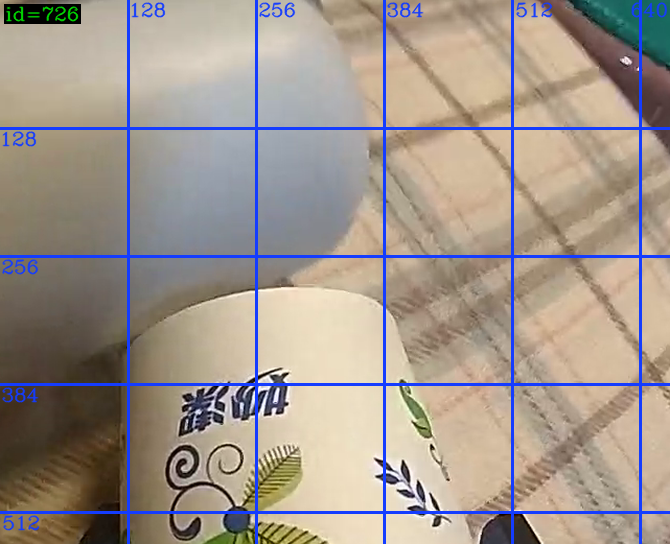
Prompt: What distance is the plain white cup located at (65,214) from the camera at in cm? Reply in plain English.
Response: About 9.1 centimeters from the camera.

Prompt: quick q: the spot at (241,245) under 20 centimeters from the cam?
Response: yes

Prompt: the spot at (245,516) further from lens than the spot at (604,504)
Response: no

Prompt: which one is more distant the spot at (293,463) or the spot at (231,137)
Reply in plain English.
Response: The spot at (231,137) is the farther one.

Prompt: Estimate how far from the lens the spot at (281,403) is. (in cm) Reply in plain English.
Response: The camera is 8.7 centimeters from the spot at (281,403).

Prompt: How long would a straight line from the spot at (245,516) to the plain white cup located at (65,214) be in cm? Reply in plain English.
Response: Straight line: 5.1 centimeters.

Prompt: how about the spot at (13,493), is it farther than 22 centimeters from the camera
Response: no

